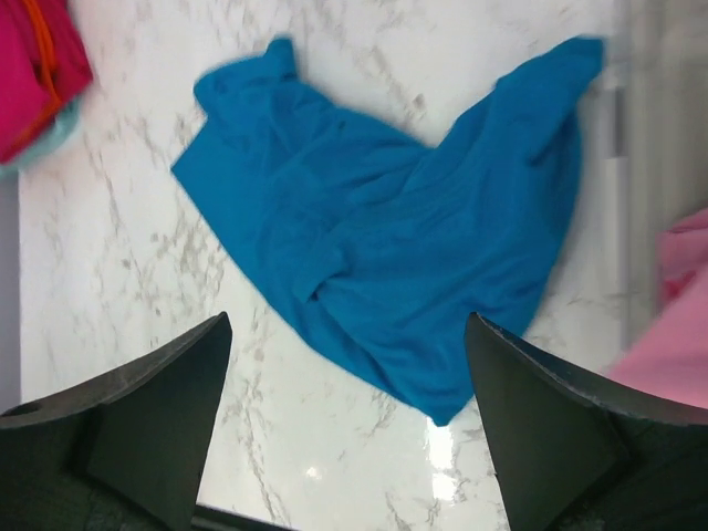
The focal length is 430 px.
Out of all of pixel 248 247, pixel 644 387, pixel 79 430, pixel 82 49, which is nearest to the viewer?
pixel 79 430

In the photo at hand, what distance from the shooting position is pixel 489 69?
13.17 inches

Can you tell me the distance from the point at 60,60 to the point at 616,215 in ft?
2.26

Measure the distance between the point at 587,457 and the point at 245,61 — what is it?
45.8cm

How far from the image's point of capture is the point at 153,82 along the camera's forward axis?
54.0cm

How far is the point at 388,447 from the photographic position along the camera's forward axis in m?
0.37

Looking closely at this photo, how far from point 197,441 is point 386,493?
302mm

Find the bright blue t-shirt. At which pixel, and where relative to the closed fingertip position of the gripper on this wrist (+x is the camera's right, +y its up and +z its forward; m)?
(387, 243), offset (0.029, 0.038, 0.180)

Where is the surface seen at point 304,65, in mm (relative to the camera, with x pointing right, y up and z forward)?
(-46, 197, 422)

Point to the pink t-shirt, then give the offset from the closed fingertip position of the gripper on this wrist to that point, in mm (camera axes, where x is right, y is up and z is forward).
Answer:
[680,321], offset (156, -5, 51)

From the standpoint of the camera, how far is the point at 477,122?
32.6 centimetres

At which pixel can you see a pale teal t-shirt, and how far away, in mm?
(55, 133), 622 mm

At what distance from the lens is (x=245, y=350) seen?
45.3 centimetres

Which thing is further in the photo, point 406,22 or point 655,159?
point 406,22

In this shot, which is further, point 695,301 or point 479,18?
point 479,18

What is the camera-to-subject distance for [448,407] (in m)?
0.33

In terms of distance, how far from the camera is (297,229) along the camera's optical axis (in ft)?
1.37

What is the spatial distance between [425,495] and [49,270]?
0.63 metres

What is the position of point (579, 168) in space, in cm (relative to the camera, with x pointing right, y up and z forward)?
(15.8, 6.8, 29.9)

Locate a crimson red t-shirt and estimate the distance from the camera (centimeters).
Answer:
(33, 68), 55.5 centimeters

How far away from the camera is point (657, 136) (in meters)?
0.28
